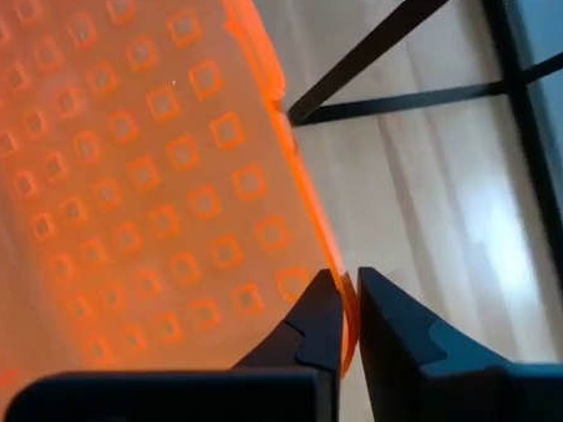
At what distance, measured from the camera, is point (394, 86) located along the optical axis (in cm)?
28.1

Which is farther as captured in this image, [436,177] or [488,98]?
[488,98]

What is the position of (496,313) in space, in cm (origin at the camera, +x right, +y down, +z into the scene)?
(16.1, 7.7, 29.0)

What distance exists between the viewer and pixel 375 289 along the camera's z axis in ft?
0.289

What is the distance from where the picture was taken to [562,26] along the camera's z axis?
288 mm

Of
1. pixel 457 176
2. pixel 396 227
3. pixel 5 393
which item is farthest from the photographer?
pixel 457 176

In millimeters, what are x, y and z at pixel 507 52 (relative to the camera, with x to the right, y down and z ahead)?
(187, -131, 321)

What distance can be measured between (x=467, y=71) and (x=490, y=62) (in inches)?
1.17

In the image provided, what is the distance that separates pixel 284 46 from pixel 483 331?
24.1cm

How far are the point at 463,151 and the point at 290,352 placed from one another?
0.928ft

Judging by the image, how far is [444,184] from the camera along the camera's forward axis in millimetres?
287

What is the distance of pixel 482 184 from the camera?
0.302 metres

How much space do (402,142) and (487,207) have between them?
90 mm

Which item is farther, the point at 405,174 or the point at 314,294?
the point at 405,174

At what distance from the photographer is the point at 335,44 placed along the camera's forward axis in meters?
0.266

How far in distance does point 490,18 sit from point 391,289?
0.336 meters

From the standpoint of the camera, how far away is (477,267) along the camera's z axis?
290 mm

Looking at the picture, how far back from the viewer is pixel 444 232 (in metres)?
0.281

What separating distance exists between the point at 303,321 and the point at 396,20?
0.400 feet

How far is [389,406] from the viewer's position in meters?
0.072

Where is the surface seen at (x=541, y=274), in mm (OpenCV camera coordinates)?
(213, 52, 313)

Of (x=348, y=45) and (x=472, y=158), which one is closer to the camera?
(x=348, y=45)

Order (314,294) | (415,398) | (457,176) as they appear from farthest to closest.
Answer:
(457,176) > (314,294) > (415,398)
